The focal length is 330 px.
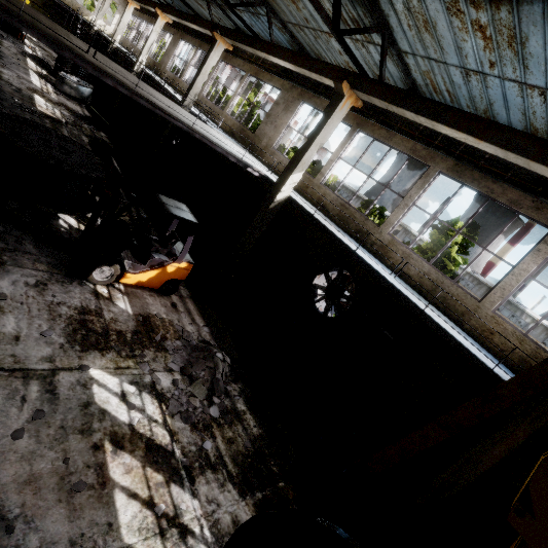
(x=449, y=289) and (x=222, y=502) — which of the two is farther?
(x=449, y=289)

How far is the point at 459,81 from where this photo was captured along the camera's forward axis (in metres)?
9.43

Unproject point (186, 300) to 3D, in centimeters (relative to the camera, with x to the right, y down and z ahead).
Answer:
(-261, 81, 986)

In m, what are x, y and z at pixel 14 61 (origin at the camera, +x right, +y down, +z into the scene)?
(-15.98, -13.11, 20.35)

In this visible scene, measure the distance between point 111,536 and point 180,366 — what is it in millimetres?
3440

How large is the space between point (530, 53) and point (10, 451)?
1145 cm

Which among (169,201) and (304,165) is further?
(304,165)

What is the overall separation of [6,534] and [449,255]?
2821 cm

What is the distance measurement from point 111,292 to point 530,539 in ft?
27.7

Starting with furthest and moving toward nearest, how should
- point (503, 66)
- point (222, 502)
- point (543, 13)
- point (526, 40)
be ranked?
point (503, 66) → point (526, 40) → point (543, 13) → point (222, 502)

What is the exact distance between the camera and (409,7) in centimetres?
809

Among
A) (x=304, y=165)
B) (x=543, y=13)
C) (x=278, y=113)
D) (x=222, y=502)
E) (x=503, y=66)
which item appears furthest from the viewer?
(x=278, y=113)

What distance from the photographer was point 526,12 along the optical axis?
19.8 feet

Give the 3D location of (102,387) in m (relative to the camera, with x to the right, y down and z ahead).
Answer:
(-3.04, 2.01, 5.86)

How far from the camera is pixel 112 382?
19.8 ft

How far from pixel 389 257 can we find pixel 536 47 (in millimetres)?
6410

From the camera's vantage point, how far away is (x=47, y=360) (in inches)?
222

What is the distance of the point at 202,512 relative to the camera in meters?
5.13

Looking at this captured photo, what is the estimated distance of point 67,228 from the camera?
361 inches

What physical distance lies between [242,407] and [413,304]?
15.8 feet

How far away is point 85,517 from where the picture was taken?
13.8ft

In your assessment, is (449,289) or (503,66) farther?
(449,289)

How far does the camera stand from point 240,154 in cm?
1281
